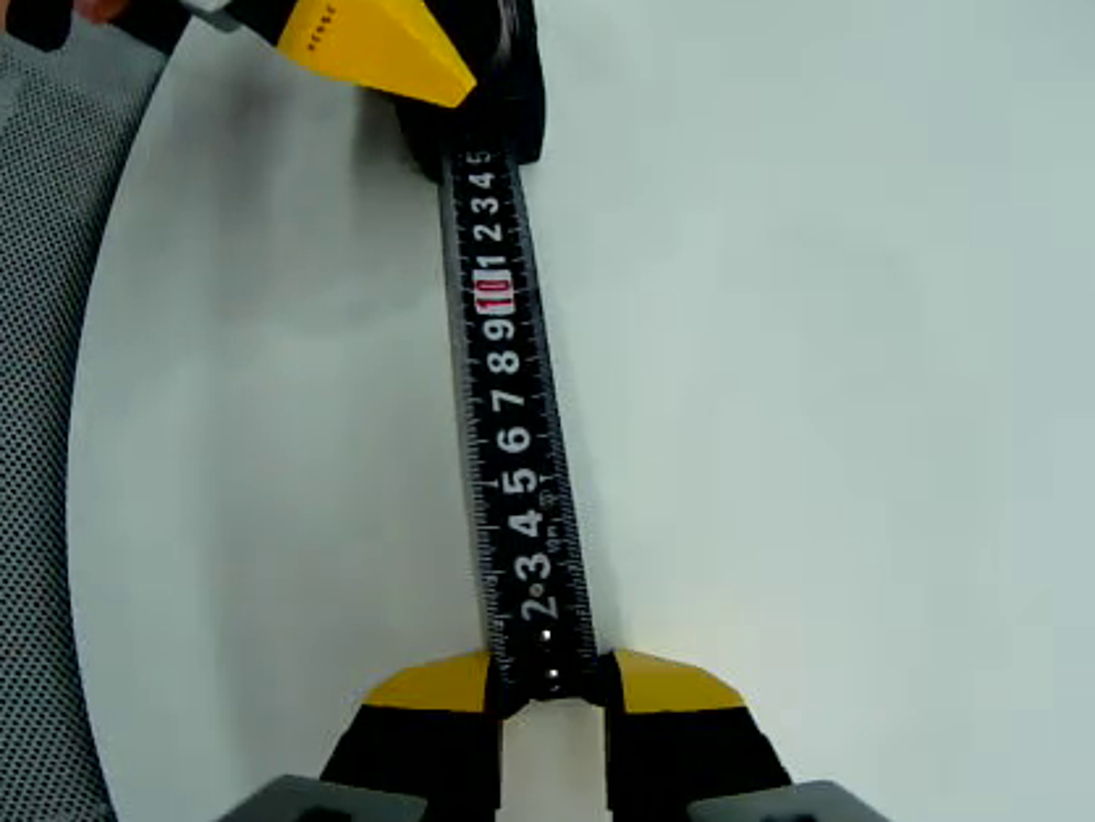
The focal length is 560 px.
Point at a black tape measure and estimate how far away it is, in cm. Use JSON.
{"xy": [530, 564], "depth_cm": 11.8}
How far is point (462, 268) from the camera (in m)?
0.14
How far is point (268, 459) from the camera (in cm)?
14.7
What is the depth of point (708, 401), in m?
0.14
